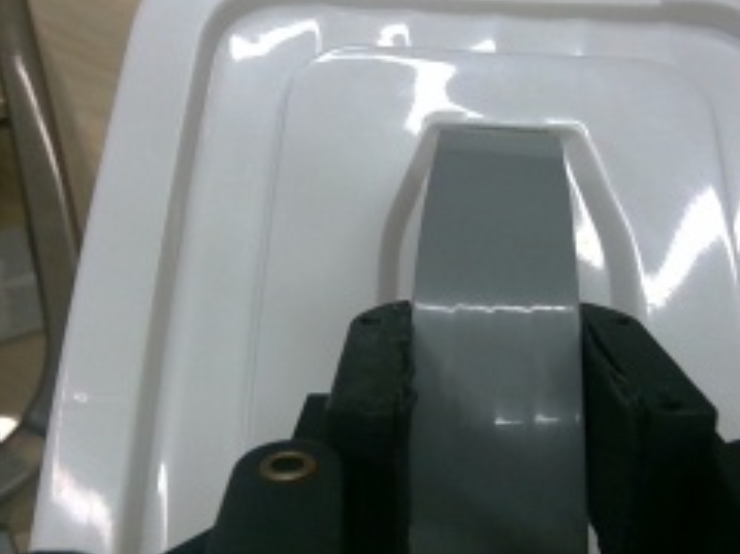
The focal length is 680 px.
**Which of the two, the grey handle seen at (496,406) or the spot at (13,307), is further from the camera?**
The spot at (13,307).

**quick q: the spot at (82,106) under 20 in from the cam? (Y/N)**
Y.

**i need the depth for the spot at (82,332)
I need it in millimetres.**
Approx. 149 mm.

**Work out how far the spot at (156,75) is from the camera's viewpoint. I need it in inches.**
Approx. 7.1 in.

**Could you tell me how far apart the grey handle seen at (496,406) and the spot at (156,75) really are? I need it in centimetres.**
Approx. 13.6 cm.

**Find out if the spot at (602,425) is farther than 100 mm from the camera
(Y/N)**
N.

